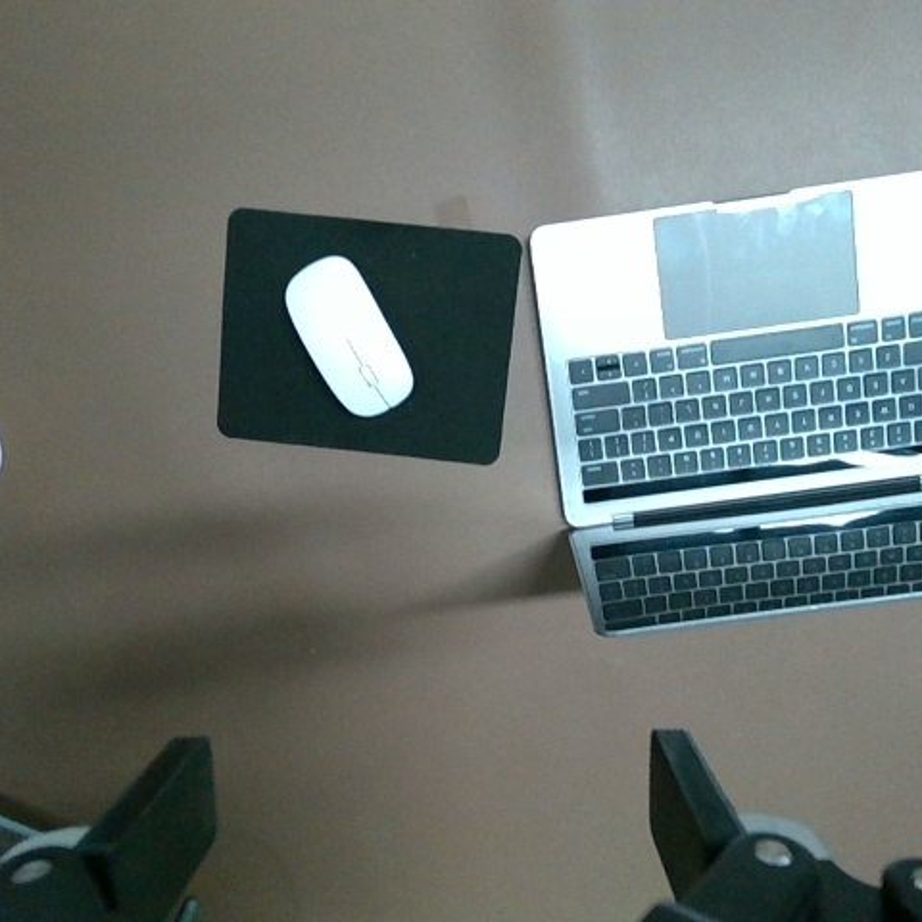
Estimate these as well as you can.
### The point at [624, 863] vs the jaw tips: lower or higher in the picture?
Lower

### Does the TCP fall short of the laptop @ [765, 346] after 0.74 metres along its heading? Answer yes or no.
No

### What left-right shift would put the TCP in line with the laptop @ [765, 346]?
0.204 metres right

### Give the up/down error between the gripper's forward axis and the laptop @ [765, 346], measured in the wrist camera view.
0.116 metres up

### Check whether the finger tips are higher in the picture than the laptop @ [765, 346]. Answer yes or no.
No

